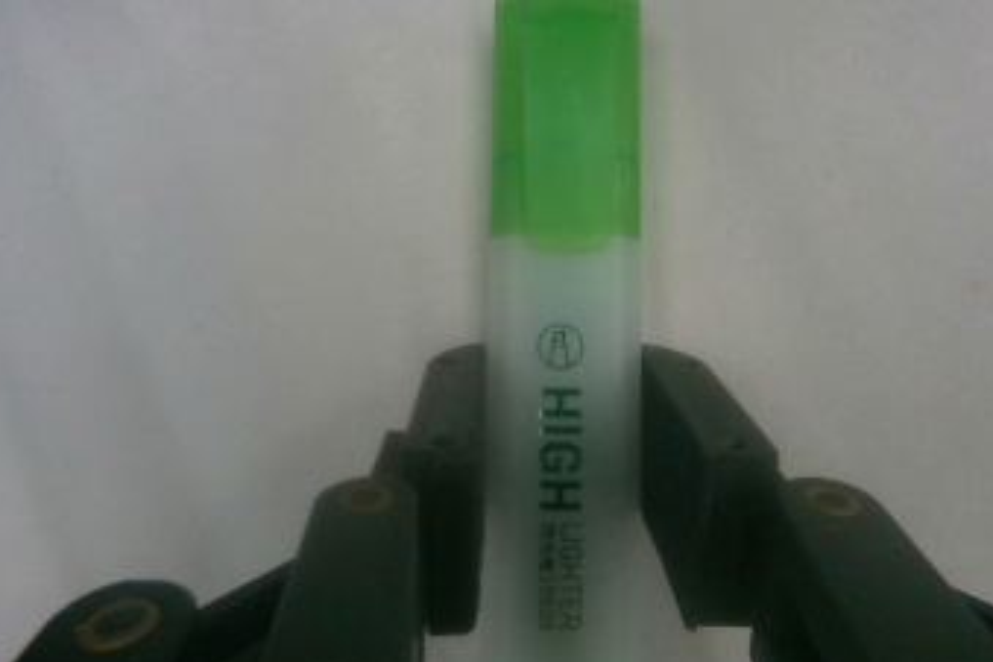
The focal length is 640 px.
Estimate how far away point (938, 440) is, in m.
0.118
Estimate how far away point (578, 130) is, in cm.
8.3
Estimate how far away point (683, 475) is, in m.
0.073
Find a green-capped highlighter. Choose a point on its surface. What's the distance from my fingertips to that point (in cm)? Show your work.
Where the fingertips would meet: pixel (553, 388), depth ≈ 11.2 cm
Green-capped highlighter: pixel (558, 631), depth ≈ 8.1 cm
Forward = object depth − fingertip depth = 8.1 − 11.2 = -3.1 cm
Right of the fingertips ≈ -0.2 cm
Down from the fingertips ≈ 2.9 cm
Distance = √(forward² + right² + down²) = √((-3.1)² + (-0.2)² + 2.9²) = 4.2 cm
